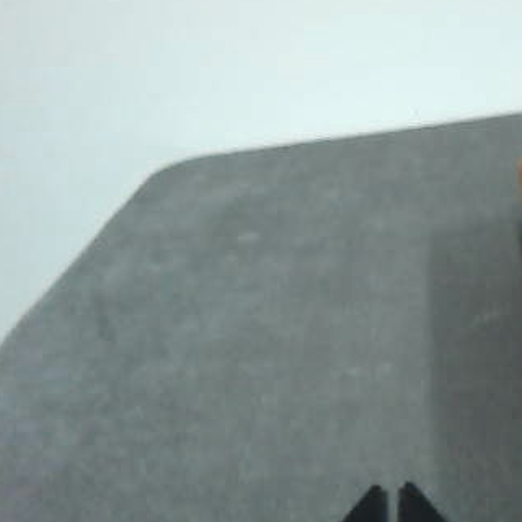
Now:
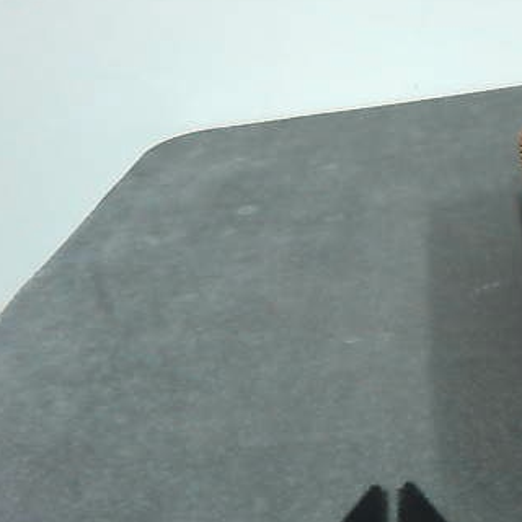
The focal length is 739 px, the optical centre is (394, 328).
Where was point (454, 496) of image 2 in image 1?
out of view
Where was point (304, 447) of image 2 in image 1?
[304, 481]
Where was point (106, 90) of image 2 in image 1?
[109, 116]
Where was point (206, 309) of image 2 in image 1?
[207, 338]
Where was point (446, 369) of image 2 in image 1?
[446, 401]
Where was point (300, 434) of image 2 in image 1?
[301, 468]
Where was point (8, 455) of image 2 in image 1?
[8, 489]
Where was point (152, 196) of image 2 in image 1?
[154, 222]
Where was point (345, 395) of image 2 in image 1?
[345, 427]
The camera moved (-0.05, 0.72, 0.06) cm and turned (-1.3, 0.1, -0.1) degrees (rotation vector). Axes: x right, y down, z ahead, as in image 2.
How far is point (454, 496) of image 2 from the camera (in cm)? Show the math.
Match in image 1: out of view, so can't triangulate
Depth by eye: about 27.8 cm
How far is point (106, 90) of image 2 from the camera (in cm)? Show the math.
Match in image 1: (109, 116)
Lens distortion: small
Corrected for the turn = (109, 116) rotated by (1.3, -0.1, 0.1) degrees = (106, 97)
Disparity in y = 97 - 90 = 7 px, too small to triangulate
Depth by eye: about 69.7 cm
